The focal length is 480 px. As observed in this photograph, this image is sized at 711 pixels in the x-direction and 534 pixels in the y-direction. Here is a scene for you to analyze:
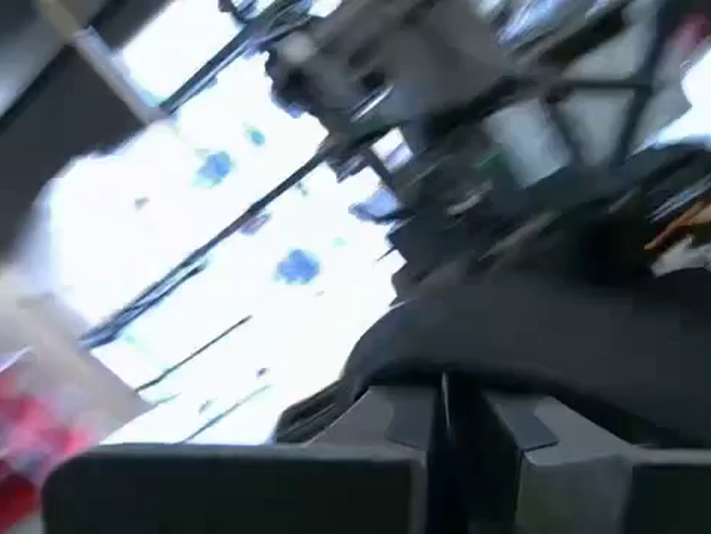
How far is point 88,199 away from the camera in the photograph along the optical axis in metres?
2.94

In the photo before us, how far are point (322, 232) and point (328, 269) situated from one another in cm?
24.2

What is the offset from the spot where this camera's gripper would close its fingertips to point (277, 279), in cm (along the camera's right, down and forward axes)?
(-50.5, 6.0, 299.5)

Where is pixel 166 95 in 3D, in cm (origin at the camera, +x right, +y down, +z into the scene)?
(-101.9, -93.0, 270.4)

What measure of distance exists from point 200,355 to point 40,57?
74.74 inches

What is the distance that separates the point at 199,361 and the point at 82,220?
1124mm

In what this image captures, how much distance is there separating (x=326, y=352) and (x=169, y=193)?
136.7cm

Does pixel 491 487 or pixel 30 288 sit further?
pixel 30 288

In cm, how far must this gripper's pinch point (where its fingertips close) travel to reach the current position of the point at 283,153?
281.0

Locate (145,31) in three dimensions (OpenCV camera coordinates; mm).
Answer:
(-1082, -1221, 2592)

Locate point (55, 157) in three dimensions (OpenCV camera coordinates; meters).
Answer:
(-1.684, -0.615, 2.857)

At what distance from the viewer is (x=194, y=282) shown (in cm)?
313.5

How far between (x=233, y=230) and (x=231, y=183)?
0.29 m

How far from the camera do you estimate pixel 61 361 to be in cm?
311.0

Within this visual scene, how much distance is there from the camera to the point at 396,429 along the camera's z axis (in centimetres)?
6.2

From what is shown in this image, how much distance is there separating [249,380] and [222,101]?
1.77 m

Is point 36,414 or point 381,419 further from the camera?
point 36,414

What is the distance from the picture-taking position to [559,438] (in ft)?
0.19

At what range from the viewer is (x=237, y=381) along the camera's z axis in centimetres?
335.8

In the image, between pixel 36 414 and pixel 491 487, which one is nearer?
pixel 491 487

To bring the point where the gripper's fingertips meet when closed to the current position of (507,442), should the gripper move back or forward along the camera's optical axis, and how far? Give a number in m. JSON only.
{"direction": "back", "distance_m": 0.048}

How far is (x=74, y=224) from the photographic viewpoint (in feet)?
9.84

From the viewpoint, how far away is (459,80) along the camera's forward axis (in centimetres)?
28.6

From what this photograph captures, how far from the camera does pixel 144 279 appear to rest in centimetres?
314.0

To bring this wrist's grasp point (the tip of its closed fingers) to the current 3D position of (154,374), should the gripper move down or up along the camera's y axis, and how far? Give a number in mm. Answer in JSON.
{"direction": "down", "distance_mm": 711}
